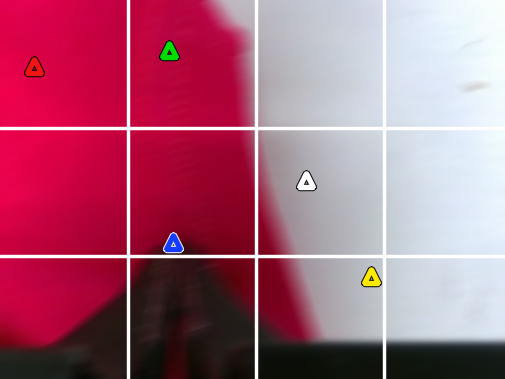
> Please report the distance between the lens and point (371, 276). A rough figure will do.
168 millimeters
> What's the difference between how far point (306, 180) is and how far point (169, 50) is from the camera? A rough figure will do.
21 millimeters
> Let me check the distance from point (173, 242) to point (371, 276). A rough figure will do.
59 millimeters
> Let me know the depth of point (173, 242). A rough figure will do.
148 millimeters
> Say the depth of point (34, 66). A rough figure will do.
133 millimeters
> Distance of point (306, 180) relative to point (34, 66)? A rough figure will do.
77 millimeters
